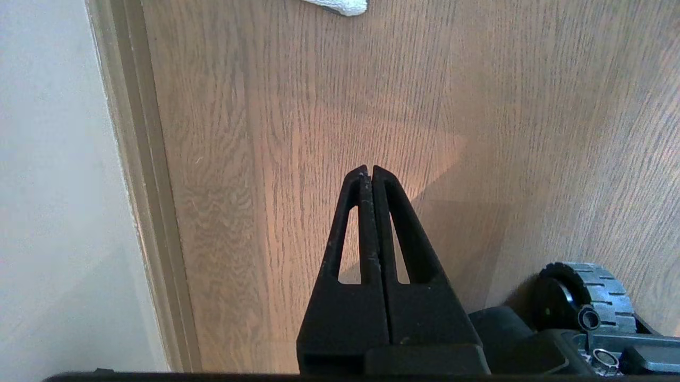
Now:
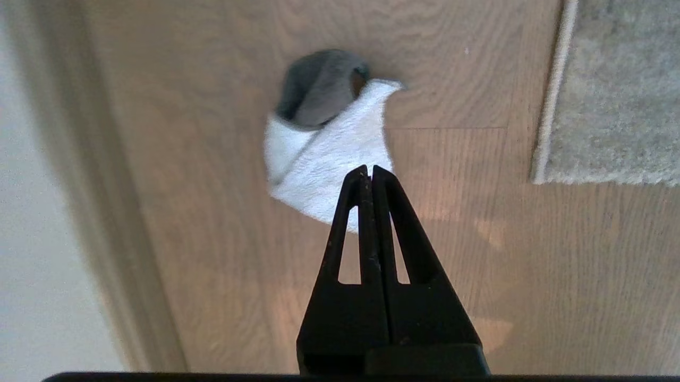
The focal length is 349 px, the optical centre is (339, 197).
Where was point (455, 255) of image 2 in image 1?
[419, 62]
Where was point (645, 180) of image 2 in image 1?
out of view
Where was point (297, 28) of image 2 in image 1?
out of view
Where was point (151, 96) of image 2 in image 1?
out of view
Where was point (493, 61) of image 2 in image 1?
out of view
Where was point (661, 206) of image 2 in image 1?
[587, 14]
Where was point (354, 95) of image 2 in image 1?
out of view
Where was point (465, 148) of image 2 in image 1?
out of view
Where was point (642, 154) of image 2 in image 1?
out of view
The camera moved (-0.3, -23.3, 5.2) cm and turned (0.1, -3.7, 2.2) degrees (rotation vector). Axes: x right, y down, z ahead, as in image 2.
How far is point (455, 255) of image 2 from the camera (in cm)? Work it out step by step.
Same point in image 1: (419, 62)
Lens distortion: small
With the camera's turn undone = (419, 62) rotated by (-0.1, 3.7, -2.2) degrees = (438, 57)
Parallax in y = 57 - 255 = -198 px
Pixels from centre = 57 - 197 = -140 px
Depth = (focal length × move down - pixels from centre × move ahead) / parallax = (349 × (-23.3) - (-140) × 5.2) / (-198) = (-8131.7 - (-728)) / (-198) = -7403.7 / (-198) = 37.4 cm
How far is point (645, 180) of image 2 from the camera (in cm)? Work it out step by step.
Same point in image 1: out of view, so can't triangulate
Depth by eye ≈ 31.6 cm
